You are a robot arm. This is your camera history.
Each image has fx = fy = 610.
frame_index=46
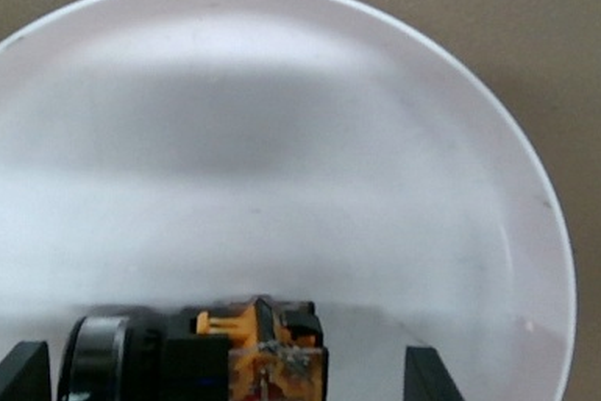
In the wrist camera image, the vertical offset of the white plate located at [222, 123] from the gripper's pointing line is 0.064 m up.
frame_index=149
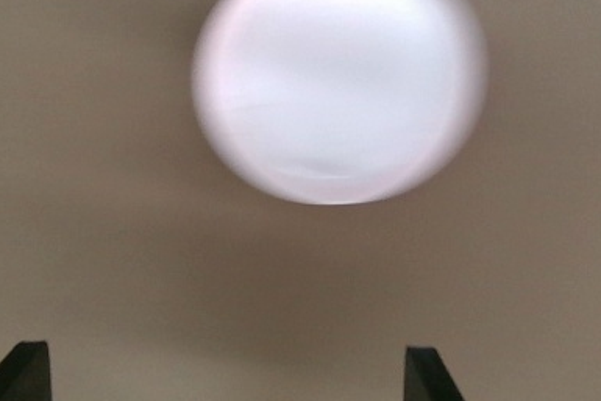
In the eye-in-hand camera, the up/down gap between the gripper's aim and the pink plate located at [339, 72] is 0.077 m up.
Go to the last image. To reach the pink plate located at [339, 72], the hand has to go right.
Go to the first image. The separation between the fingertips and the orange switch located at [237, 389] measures 0.013 m.
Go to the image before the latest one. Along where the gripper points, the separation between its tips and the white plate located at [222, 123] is 0.006 m.
